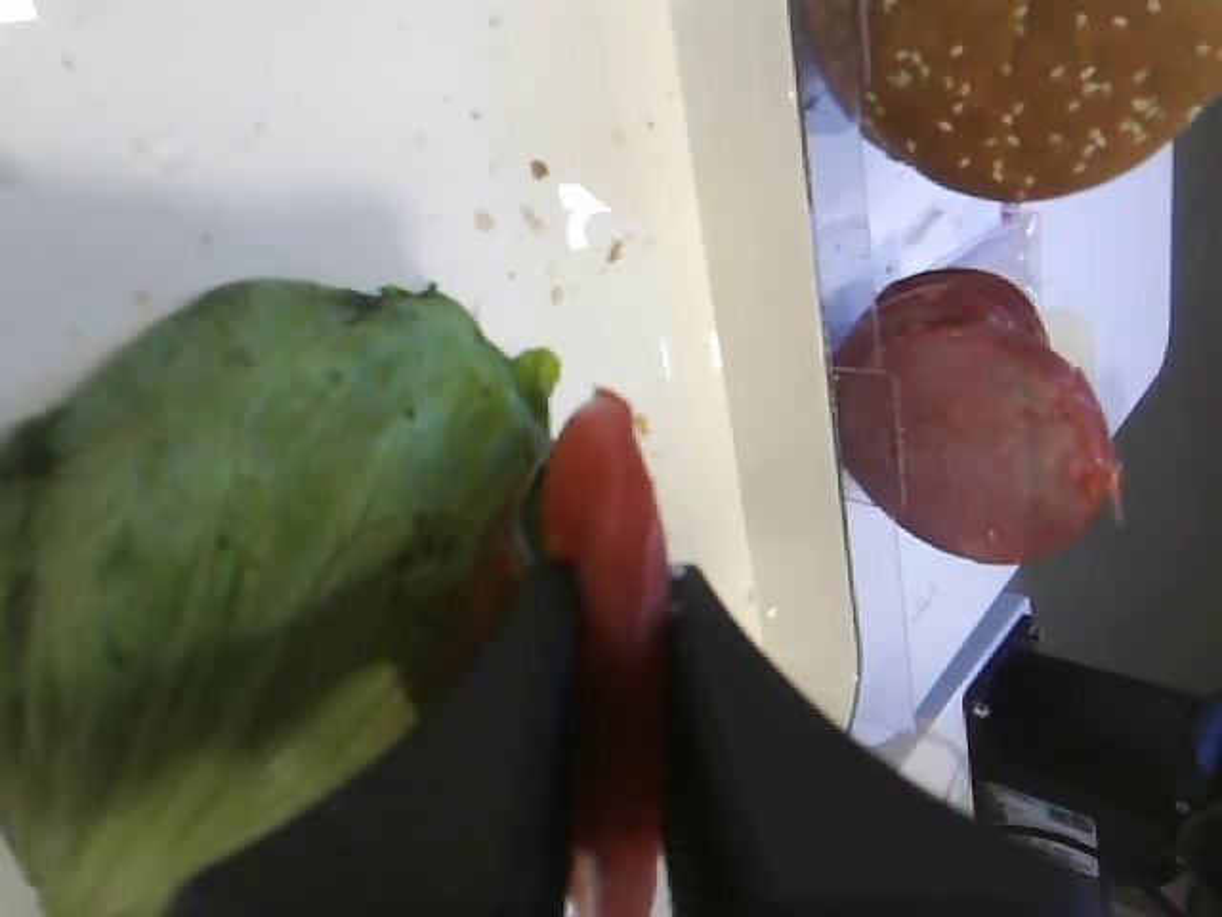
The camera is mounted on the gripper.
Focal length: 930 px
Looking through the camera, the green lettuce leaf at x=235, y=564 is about 4.7 inches away.
